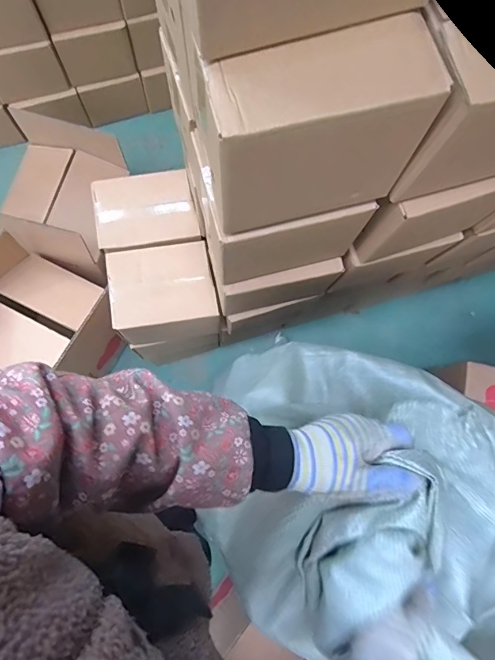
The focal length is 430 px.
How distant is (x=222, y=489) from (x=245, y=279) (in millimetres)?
386

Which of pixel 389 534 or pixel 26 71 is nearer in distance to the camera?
pixel 389 534

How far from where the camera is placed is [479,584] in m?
0.566

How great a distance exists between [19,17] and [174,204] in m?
0.743

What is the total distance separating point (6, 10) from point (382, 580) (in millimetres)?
1441

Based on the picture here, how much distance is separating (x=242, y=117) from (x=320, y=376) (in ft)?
1.185

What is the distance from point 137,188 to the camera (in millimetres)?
863

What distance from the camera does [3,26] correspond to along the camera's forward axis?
1.112 m

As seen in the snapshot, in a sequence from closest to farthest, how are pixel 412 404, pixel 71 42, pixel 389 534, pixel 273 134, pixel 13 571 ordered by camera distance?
pixel 13 571 → pixel 273 134 → pixel 389 534 → pixel 412 404 → pixel 71 42

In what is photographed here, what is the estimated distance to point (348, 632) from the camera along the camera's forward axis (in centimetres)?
40.3

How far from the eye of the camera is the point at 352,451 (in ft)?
1.181

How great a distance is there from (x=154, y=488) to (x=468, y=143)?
433 millimetres

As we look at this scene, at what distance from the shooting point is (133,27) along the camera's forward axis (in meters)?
1.187

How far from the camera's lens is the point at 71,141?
3.775 ft

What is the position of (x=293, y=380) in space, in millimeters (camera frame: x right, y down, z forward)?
(63, 69, 578)

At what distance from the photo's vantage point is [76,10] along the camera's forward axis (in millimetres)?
1117

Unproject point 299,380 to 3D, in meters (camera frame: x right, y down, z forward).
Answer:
(0.072, 0.070, 0.585)

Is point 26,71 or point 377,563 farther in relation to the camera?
point 26,71

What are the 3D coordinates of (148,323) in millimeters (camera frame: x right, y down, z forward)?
(-189, -13, 815)

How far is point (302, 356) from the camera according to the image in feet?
1.998

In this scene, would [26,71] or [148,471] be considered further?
[26,71]

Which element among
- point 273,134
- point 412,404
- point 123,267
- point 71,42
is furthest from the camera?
point 71,42

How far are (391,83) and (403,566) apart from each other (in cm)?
42.5
